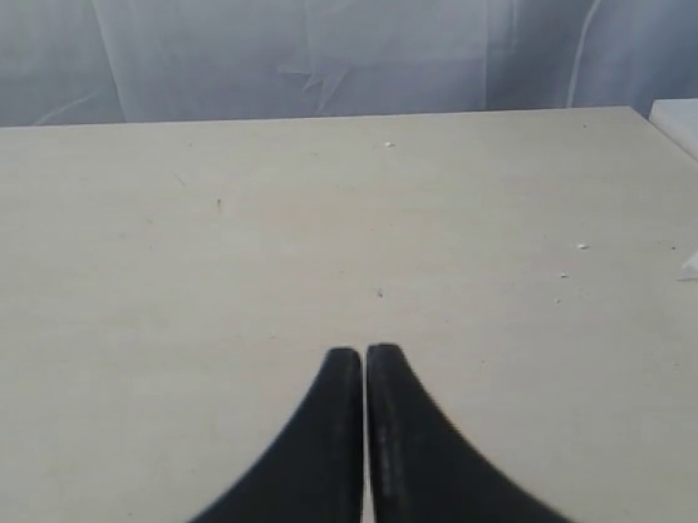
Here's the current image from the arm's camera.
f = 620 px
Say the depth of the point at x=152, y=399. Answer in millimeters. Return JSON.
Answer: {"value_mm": 348}
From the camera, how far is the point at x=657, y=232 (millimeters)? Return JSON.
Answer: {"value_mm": 472}
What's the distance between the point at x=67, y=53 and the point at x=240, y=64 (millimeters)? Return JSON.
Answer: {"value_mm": 212}
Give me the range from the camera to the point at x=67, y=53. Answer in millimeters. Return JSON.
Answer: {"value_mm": 763}
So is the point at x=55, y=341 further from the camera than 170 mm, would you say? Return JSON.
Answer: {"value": true}
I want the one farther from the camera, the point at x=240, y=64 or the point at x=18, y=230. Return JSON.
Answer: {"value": "point at x=240, y=64"}
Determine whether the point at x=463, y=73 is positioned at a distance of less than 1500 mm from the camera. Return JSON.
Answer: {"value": true}
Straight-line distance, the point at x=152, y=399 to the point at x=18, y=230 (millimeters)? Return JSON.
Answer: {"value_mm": 229}
